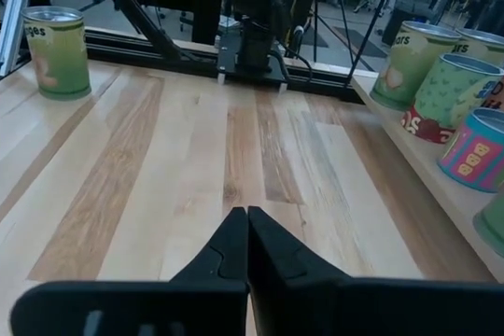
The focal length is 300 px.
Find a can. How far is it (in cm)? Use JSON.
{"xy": [53, 22], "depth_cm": 34.4}
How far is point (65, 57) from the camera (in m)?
0.37
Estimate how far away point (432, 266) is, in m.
0.27
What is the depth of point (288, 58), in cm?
60.5
